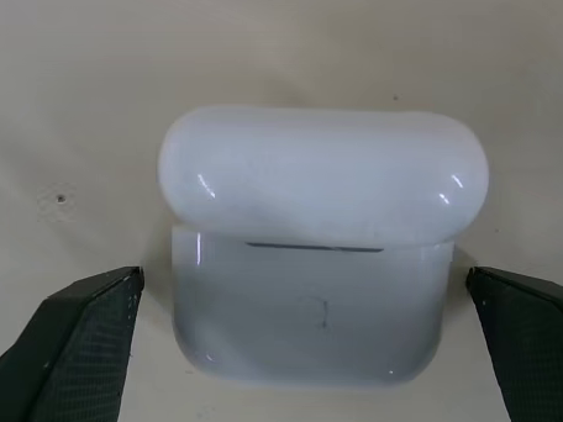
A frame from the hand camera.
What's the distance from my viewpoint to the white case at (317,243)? 0.078 metres
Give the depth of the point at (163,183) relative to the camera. 0.077 metres
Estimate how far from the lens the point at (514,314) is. 0.082 metres
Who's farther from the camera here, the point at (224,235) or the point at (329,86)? the point at (329,86)
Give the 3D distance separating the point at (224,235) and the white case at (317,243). 0.016 metres
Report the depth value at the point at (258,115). 0.078 metres
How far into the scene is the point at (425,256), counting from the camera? 0.083 metres
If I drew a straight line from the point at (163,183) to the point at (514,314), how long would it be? 0.063 metres
